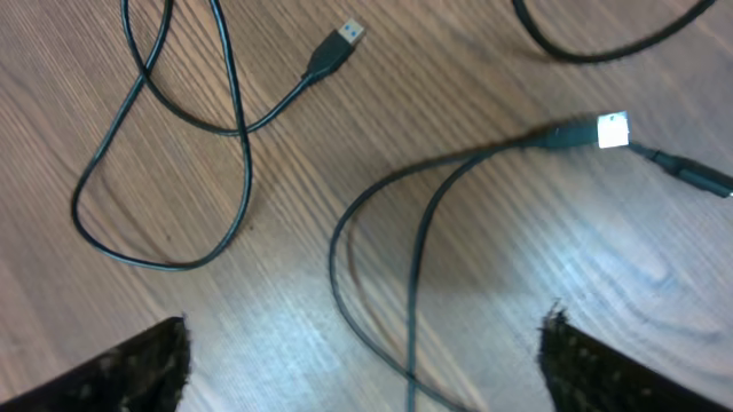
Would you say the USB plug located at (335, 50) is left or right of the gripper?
left
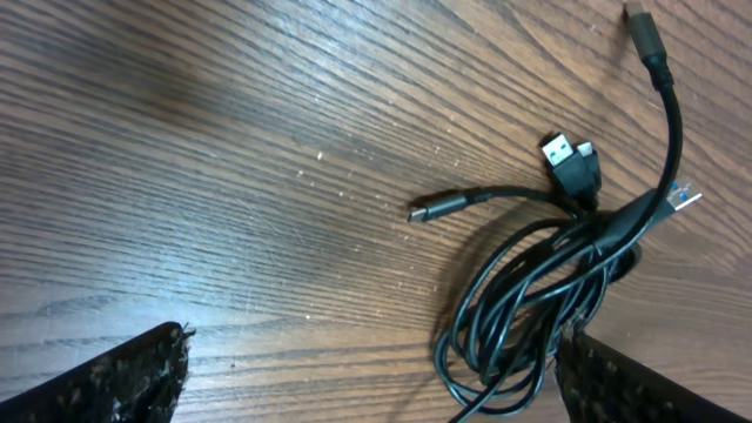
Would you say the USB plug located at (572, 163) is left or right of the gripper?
right
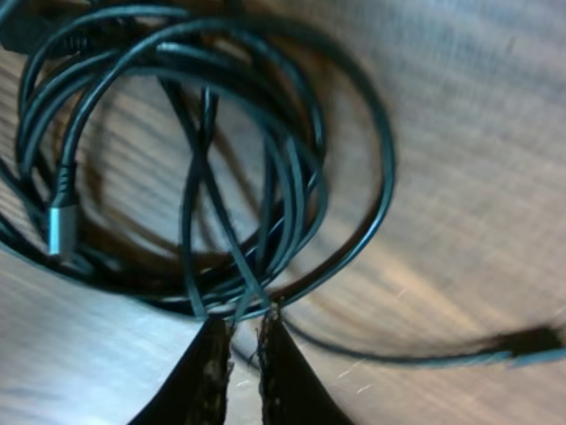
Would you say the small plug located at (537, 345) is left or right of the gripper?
right
